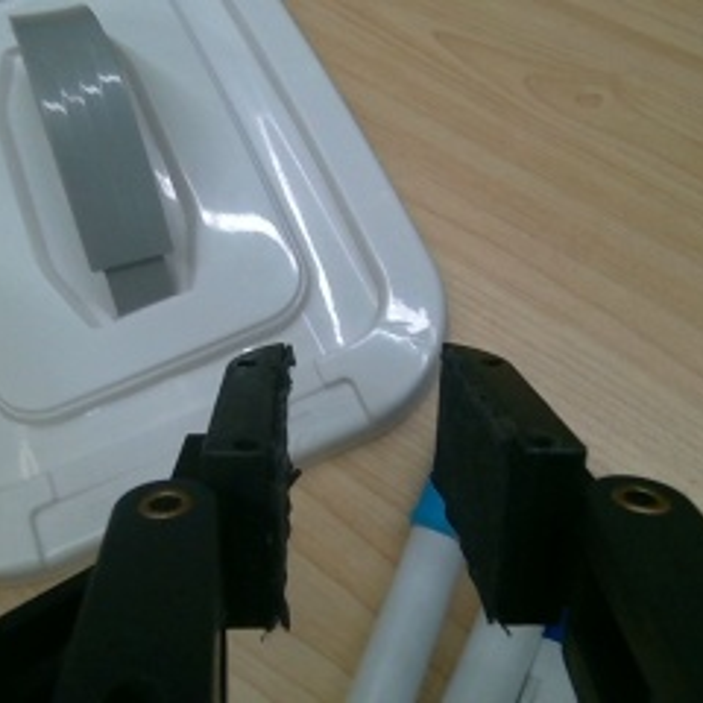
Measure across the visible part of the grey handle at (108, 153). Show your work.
True size ~ 2.5 cm
Endpoints: (59, 169), (145, 142)
Apparent size = sqrt((145 - 59)**2 + (169 - 142)**2) = 90 px
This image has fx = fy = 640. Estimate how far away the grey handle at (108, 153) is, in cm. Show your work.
Depth = focal length * true size / apparent size = 640 * 2.5 / 90 = 17.8 cm
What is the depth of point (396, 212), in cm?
19.6
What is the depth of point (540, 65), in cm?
23.1
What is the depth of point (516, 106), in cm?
22.5
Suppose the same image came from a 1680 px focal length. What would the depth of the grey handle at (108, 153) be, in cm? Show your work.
Depth = focal length * true size / apparent size = 1680 * 2.5 / 90 = 46.7 cm
